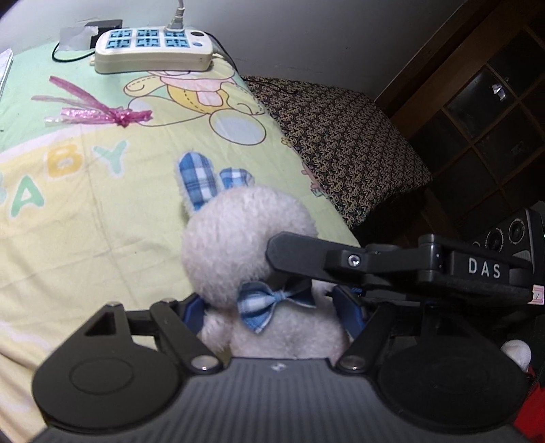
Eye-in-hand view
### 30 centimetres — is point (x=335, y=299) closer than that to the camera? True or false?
true

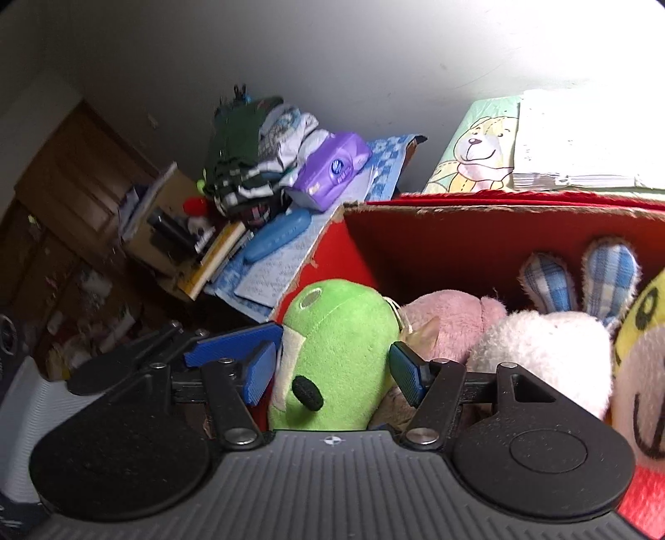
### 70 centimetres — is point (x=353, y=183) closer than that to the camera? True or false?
true

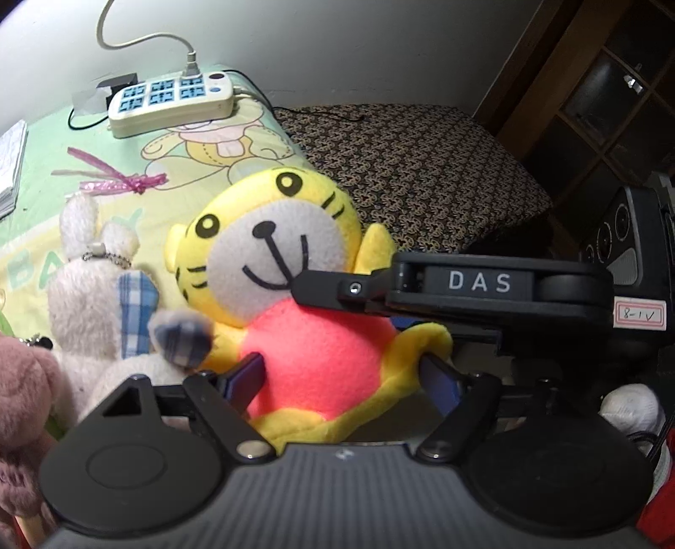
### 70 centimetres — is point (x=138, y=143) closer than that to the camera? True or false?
true

